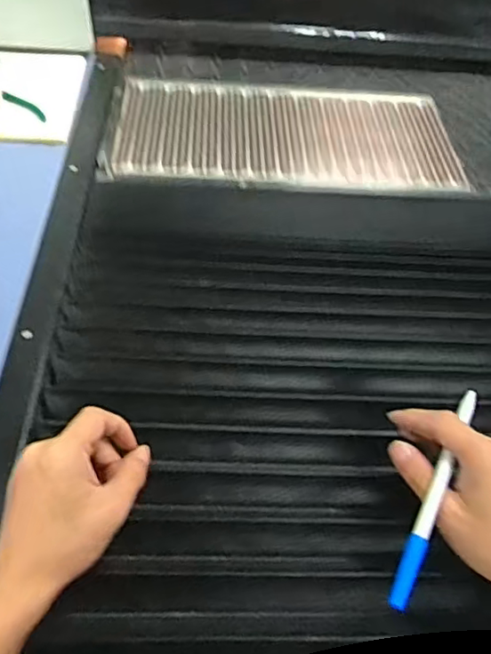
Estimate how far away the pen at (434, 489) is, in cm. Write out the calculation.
Edges: (475, 390), (394, 608)
True size across the view ≈ 16.1 cm
Size in pixels = √((475 − 394)² + (608 − 390)²) = 233 px
Focal length ≈ 580 px
Depth = focal length × true size ÷ size in pixels = 580 × 16.1 ÷ 233 = 40.1 cm
